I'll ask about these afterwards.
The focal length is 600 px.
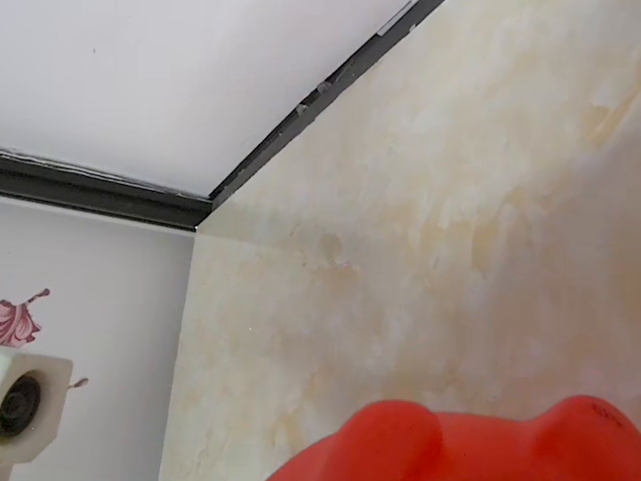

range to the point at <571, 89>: 18.9 centimeters
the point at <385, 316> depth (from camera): 27.5 centimeters
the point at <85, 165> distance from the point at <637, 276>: 57.1 centimeters
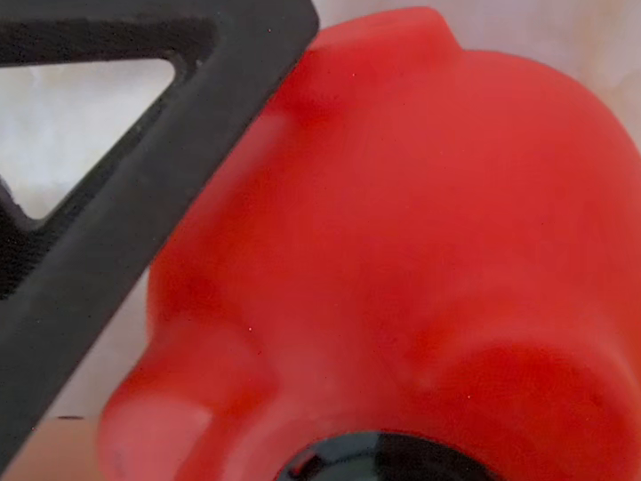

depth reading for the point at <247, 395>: 8.7 centimeters
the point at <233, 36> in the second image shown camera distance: 9.0 centimeters
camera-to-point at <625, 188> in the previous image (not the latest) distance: 16.3 centimeters
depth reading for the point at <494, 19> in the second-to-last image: 23.4 centimeters
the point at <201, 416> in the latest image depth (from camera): 8.6 centimeters
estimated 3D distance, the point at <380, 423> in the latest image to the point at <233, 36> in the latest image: 5.6 centimeters
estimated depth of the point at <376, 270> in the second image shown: 8.3 centimeters
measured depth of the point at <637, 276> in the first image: 15.5 centimeters
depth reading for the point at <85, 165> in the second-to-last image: 62.6 centimeters
